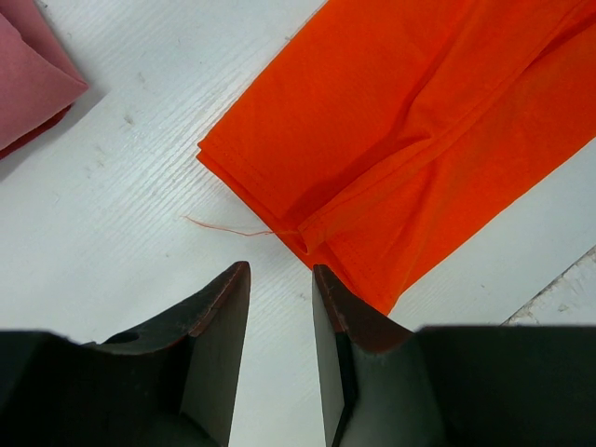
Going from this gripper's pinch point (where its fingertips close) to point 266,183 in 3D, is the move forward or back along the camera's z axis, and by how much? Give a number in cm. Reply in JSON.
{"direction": "forward", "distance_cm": 11.7}

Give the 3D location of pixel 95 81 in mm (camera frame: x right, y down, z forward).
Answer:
(-136, -101, 247)

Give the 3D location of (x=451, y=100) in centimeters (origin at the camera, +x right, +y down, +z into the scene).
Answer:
(10.8, -8.9, 24.9)

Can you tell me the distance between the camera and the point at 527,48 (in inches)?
9.62

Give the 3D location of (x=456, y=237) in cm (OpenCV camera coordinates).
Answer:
(13.0, 0.7, 28.9)

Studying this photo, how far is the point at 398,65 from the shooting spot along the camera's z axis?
0.258 m

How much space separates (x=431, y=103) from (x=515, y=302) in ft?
0.619

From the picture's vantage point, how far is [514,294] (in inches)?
12.26

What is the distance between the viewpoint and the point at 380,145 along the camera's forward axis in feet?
0.878

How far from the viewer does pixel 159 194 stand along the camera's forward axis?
267 millimetres

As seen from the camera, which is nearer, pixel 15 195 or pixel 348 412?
pixel 348 412

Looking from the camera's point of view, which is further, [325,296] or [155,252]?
[155,252]

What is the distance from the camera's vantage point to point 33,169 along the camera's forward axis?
25.5 cm

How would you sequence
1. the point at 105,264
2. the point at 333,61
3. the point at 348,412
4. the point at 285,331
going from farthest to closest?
the point at 285,331 > the point at 105,264 > the point at 333,61 > the point at 348,412

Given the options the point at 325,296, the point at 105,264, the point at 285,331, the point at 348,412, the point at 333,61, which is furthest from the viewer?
the point at 285,331

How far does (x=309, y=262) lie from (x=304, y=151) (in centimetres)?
8.1

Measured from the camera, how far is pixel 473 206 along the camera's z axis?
0.937 ft

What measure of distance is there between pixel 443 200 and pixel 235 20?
0.197 meters

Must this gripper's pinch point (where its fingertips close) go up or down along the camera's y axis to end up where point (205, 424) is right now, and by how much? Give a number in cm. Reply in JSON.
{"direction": "down", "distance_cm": 2.9}

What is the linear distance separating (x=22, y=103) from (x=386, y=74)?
0.755 feet

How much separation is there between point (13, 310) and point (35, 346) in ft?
1.014

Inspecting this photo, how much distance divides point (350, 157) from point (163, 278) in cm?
16.9

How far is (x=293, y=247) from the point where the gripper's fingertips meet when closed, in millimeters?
121

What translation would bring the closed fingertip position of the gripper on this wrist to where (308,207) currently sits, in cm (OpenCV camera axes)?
(1.6, -3.4, 12.3)

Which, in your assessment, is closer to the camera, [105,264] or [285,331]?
[105,264]

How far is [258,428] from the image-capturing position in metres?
0.316

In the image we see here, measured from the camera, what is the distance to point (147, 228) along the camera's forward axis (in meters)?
0.271
